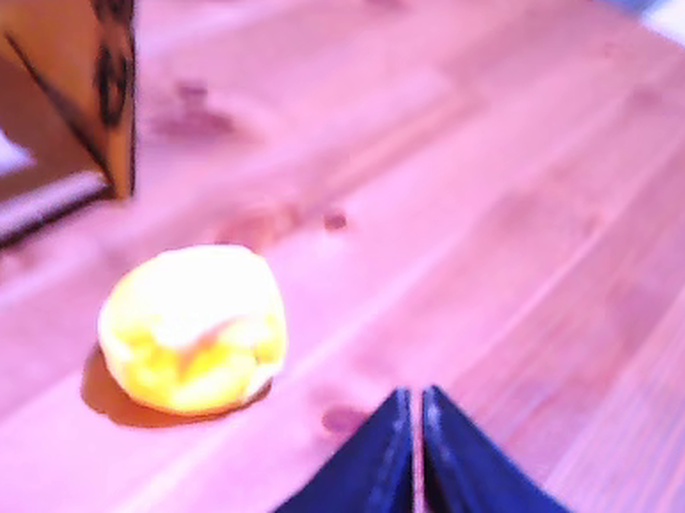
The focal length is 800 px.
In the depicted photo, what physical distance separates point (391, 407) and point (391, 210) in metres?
0.24

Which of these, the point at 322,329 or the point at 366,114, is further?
the point at 366,114

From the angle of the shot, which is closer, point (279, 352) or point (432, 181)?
point (279, 352)

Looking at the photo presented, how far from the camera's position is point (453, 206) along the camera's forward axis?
0.37 metres

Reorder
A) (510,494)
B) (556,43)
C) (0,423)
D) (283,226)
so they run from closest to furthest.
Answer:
1. (510,494)
2. (0,423)
3. (283,226)
4. (556,43)

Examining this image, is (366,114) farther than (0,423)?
Yes

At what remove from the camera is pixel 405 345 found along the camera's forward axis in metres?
0.30

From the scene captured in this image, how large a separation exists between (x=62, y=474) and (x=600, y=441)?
18.1 centimetres

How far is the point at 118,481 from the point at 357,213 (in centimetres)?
15.5

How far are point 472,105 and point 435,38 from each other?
7.0cm

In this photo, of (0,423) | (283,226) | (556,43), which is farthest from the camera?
(556,43)

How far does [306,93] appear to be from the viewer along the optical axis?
0.41 m

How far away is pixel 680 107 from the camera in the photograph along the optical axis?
479 millimetres

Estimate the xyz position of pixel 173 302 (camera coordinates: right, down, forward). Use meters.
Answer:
(-0.051, 0.014, 0.246)

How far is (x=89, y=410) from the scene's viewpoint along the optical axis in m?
0.26

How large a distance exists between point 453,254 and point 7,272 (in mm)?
174

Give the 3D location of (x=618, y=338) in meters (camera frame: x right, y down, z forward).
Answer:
(0.114, 0.034, 0.327)

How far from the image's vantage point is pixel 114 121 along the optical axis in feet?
1.01

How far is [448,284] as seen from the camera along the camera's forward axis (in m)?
0.33

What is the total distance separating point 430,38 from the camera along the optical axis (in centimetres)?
48.0

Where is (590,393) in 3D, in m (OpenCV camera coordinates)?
(0.094, 0.052, 0.303)

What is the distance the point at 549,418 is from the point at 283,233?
0.13 m

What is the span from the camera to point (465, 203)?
0.37 m
